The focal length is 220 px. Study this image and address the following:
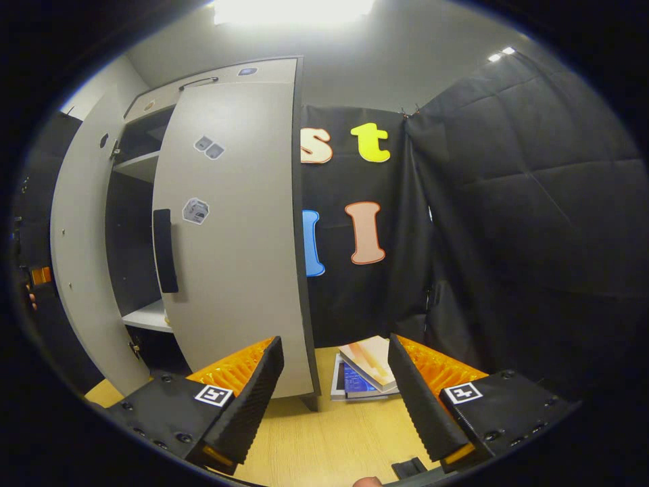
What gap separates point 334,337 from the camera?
3.015ft

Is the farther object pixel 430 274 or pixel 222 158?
pixel 430 274

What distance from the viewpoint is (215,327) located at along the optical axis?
322mm

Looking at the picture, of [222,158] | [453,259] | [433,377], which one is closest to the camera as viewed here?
[433,377]

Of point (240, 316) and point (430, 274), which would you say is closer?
point (240, 316)

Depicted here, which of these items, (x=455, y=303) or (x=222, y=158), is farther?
(x=455, y=303)

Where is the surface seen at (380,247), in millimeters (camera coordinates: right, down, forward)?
(263, 23, 995)

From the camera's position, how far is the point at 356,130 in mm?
975

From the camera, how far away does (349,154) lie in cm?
96.1

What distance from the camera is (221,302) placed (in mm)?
324

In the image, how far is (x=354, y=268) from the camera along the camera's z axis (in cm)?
94.9

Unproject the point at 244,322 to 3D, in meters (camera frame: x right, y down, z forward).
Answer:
(-0.142, 0.156, 0.336)

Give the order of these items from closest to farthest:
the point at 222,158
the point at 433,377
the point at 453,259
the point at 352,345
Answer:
the point at 433,377 < the point at 222,158 < the point at 352,345 < the point at 453,259

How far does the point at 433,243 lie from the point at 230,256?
36.33 inches

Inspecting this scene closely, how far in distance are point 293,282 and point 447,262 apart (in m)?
0.801

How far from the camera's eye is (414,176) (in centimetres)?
99.9

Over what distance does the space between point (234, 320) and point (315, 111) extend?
1.129 metres

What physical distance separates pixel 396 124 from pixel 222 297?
4.155ft

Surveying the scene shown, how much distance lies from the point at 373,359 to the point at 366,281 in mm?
450

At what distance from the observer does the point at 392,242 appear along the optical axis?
101.9 centimetres

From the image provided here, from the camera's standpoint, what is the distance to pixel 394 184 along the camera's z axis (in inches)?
40.00

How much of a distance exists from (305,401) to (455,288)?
2.604ft

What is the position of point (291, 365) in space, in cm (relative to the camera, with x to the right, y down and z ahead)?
(-6.9, 27.5, 36.3)
